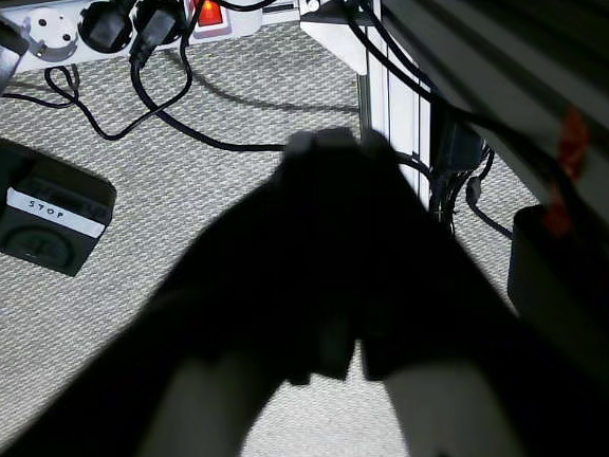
Is the gap between the camera and the white power strip at (47, 25) smaller than 1000 mm? Yes or no? Yes.
Pixel (255, 57) is how far from the camera? 582 mm.
How far from the white power strip at (47, 25) is pixel (79, 44)? 30 mm.
Quick sanity check: pixel (62, 132) more than 300 mm out from the camera? Yes or no? Yes.
Is pixel (460, 35) farther from the camera than pixel (79, 44)? Yes or no? No.
